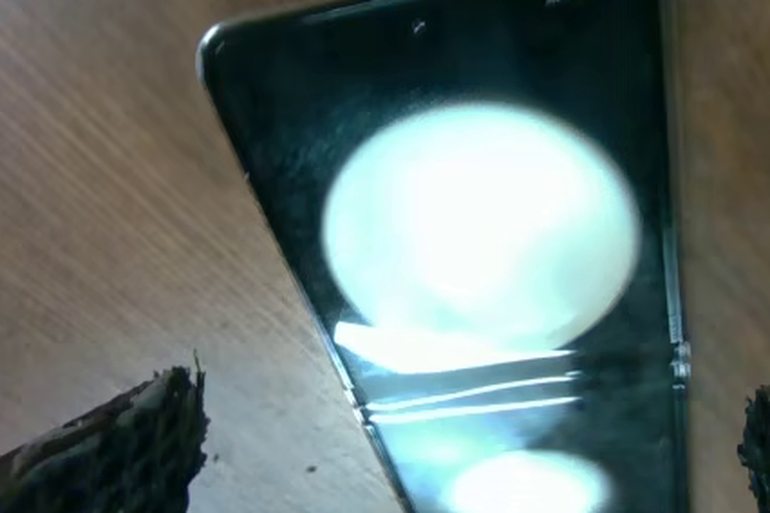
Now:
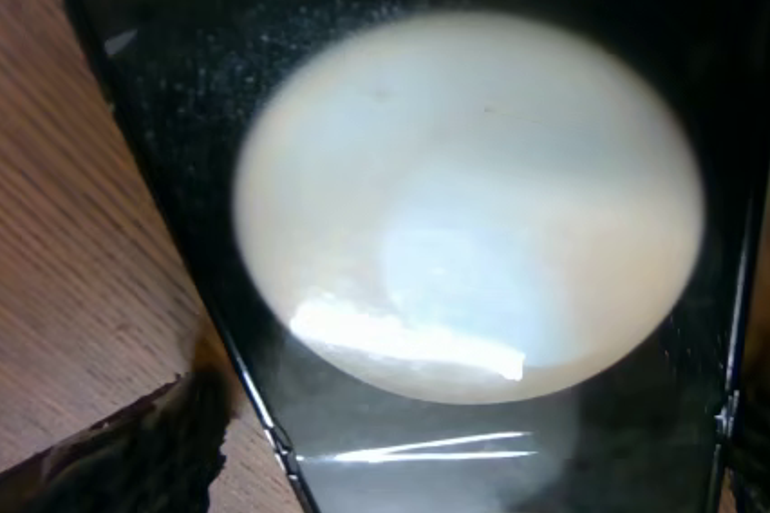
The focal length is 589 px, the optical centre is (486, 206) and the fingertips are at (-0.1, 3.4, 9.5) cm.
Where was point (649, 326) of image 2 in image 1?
[609, 299]
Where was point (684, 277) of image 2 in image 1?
[628, 264]
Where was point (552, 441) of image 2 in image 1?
[554, 389]
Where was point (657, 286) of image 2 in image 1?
[610, 271]
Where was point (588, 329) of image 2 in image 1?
[567, 304]
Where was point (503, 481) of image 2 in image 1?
[522, 422]
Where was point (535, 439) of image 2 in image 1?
[542, 388]
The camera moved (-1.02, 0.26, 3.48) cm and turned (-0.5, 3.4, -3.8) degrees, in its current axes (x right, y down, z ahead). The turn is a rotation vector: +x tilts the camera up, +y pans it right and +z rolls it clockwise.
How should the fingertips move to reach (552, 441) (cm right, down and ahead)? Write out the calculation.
Same point in image 1: (554, 389)
Lens distortion: small
Without the rotation = (554, 389) rotated by (0.5, -3.4, 3.8) degrees = (507, 385)
Disparity in y = 385 - 441 = -56 px
Pixels from centre = 385 - 206 = 179 px
Depth = (focal length × move down - pixels from centre × move ahead) / disparity = (589 × 0.26 - 179 × 3.48) / (-56) = (153.14 - 622.92) / (-56) = -469.78 / (-56) = 8.4 cm
Right of the camera = (x - centre x) × depth / focal length = (552 - 486) × 8.4 / 589 = 0.9 cm
Down from the camera = (y - centre y) × depth / focal length = (441 - 206) × 8.4 / 589 = 3.4 cm
From the fingertips = (right, down, depth) - fingertips = (0.9, 3.4, 8.4) - (-0.1, 3.4, 9.5) = (1.0, 0.0, -1.1) cm
Between the fingers? yes
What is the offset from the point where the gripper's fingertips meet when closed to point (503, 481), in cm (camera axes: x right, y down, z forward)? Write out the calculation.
Same point in image 1: (522, 422)
Lens distortion: small
Without the rotation = (522, 422) rotated by (0.5, -3.4, 3.8) degrees = (473, 417)
Disparity in y = 417 - 481 = -64 px
Pixels from centre = 417 - 206 = 211 px
Depth = (focal length × move down - pixels from centre × move ahead) / disparity = (589 × 0.26 - 211 × 3.48) / (-64) = (153.14 - 734.28) / (-64) = -581.14 / (-64) = 9.1 cm
Right of the camera = (x - centre x) × depth / focal length = (503 - 486) × 9.1 / 589 = 0.3 cm
Down from the camera = (y - centre y) × depth / focal length = (481 - 206) × 9.1 / 589 = 4.2 cm
From the fingertips = (right, down, depth) - fingertips = (0.3, 4.2, 9.1) - (-0.1, 3.4, 9.5) = (0.4, 0.8, -0.4) cm
Between the fingers? yes
